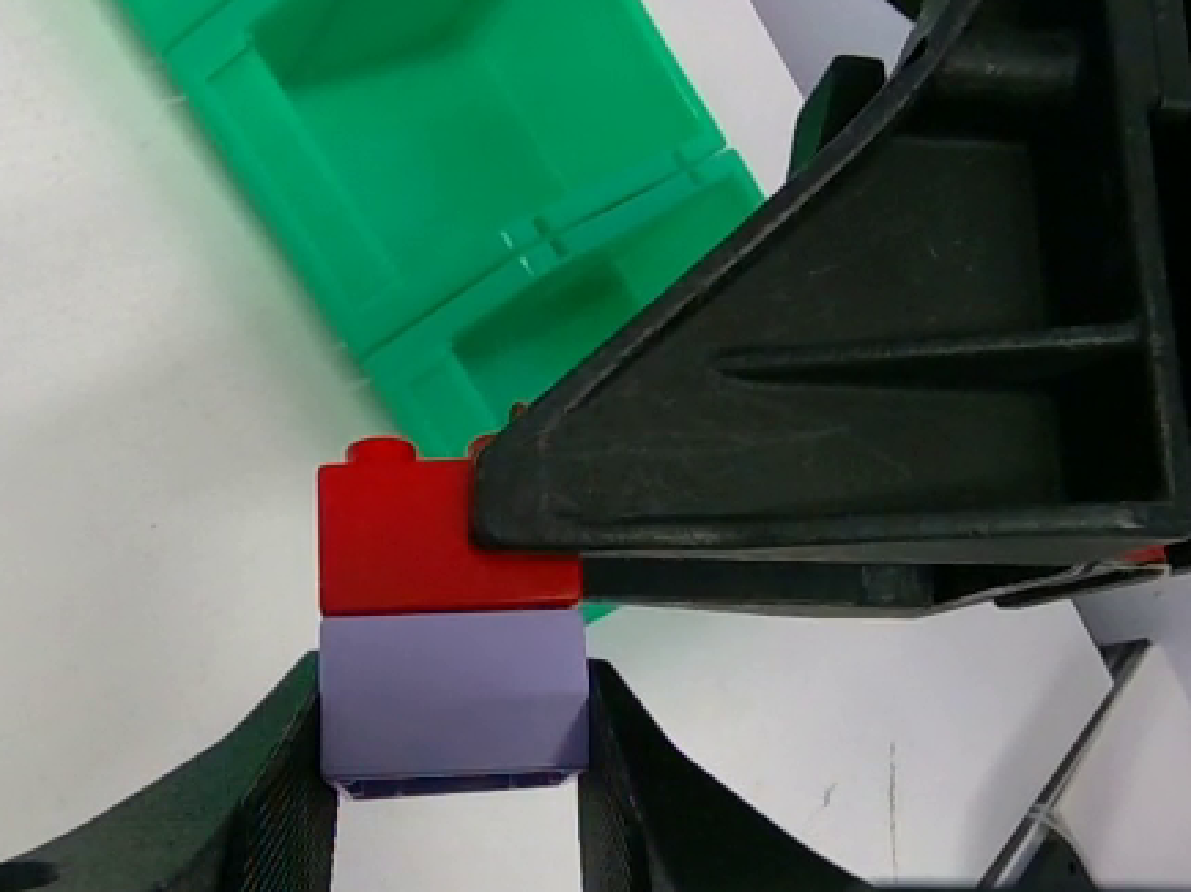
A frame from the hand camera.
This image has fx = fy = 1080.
**distance camera the purple brick
Answer in centimetres. Format: JSON**
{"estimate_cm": 12.9}

**Next: overall length of the purple brick. Answer in centimetres. Format: JSON**
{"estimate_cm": 3.2}

**What gripper opening do I need for the purple brick? Answer in centimetres. Format: JSON**
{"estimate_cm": 2.2}

